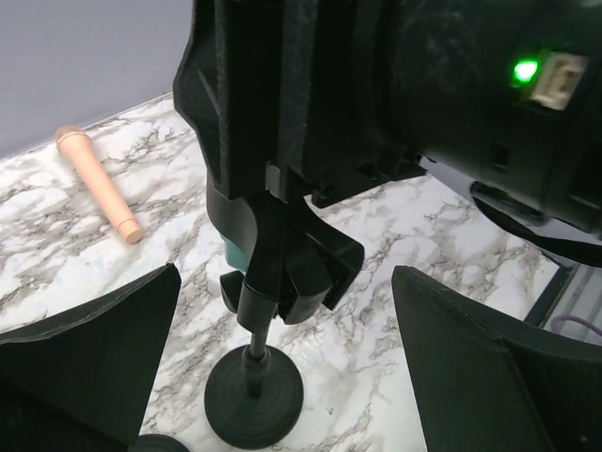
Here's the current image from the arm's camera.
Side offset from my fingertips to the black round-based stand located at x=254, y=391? Approximately 45 millimeters left.
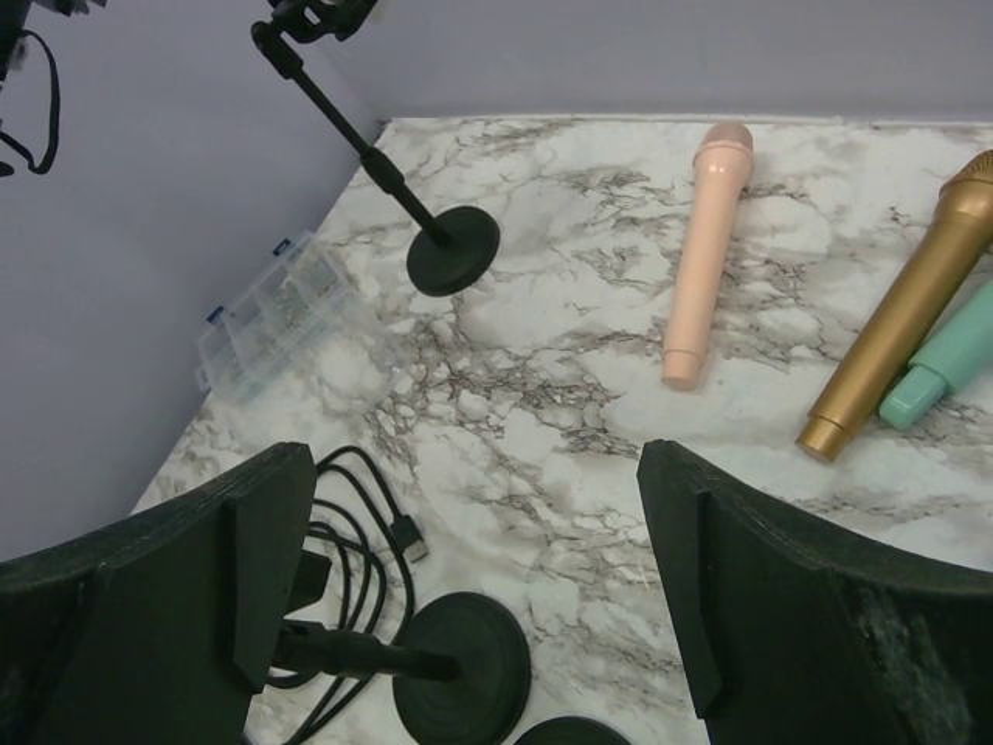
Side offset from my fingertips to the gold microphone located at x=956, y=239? Approximately 297 millimeters right.
